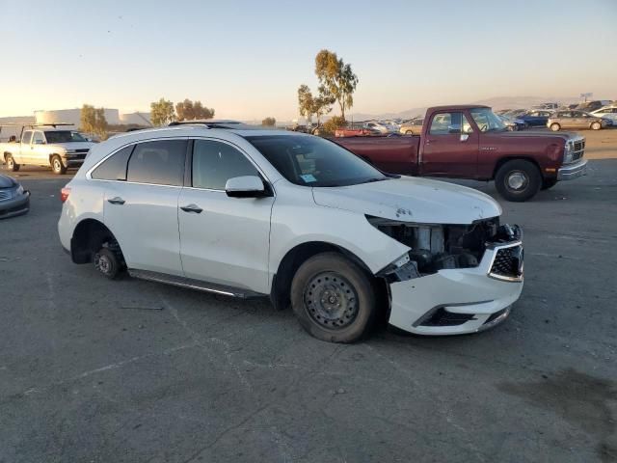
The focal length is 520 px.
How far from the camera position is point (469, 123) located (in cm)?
1129

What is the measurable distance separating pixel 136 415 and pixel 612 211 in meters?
9.36

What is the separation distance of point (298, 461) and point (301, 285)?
1.66m

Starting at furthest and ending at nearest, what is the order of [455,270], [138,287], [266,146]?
[138,287] → [266,146] → [455,270]

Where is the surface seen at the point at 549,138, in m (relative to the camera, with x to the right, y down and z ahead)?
(4.90, -1.89, 10.55)

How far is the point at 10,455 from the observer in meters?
2.87

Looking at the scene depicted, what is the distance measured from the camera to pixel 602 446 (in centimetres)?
283

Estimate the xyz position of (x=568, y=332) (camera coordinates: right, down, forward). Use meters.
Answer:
(2.17, 0.84, 4.34)

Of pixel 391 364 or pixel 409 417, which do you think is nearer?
pixel 409 417

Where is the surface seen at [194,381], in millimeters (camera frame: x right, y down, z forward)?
(-807, 1059, 3668)

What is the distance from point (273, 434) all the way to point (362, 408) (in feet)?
1.97

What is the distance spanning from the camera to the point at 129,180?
214 inches

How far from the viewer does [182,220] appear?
486cm

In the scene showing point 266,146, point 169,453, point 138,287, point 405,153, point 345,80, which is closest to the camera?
point 169,453

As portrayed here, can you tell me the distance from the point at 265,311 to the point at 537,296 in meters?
2.71

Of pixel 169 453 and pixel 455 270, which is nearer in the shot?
pixel 169 453

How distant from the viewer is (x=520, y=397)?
3352 mm

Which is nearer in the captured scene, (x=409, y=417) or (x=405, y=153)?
(x=409, y=417)

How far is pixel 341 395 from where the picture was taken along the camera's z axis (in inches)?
135

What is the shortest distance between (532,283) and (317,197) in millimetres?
2871

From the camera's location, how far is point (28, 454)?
2.88 metres

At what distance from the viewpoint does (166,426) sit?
3.11 metres

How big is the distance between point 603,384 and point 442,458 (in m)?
1.49
